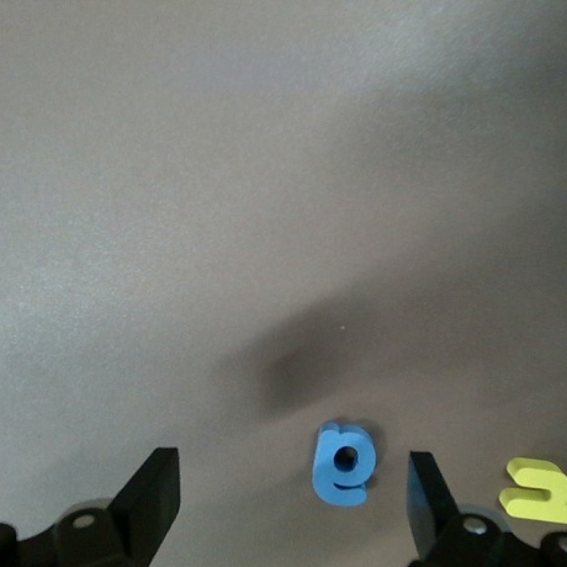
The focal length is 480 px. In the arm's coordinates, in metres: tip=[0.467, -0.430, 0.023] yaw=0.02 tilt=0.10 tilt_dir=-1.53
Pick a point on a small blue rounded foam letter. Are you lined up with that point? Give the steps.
Small blue rounded foam letter: at (345, 461)
Where the gripper would land: (297, 439)
Offset right in the image ≈ 0.019 m
Offset up in the image ≈ -0.009 m
Image right, in the arm's axes = (cos(yaw), sin(yaw)) = (cos(0.02), sin(0.02)) = (1.000, 0.020)
Image up, in the arm's axes = (-sin(yaw), cos(yaw)) = (-0.020, 1.000)
Move = offset right * image right + offset up * image up = 0.019 * (1.000, 0.020) + (-0.009) * (-0.020, 1.000) = (0.019, -0.009) m
Target = tip + move = (0.467, -0.430) + (0.019, -0.009) = (0.486, -0.439) m
Distance to move = sqrt(0.019^2 + (-0.009)^2) = 0.021 m
Lined up (within 0.02 m)? 0.021 >= 0.02, so no
